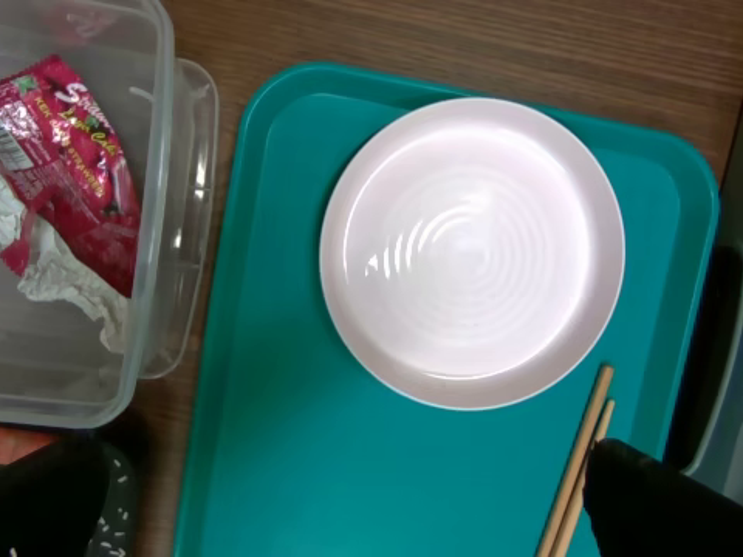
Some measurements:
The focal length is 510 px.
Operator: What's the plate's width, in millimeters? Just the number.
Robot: 186
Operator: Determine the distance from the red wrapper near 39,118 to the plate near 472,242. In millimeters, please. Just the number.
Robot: 258
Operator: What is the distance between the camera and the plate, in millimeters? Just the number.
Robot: 316
